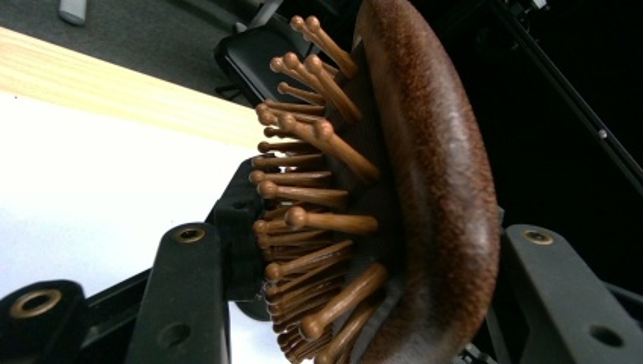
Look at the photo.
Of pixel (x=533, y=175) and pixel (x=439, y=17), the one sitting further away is pixel (x=439, y=17).
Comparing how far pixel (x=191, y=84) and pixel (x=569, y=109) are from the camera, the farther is pixel (x=191, y=84).
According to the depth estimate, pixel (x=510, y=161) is 1.20 m from the camera.
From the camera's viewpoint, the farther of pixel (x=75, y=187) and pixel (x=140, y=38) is pixel (x=140, y=38).
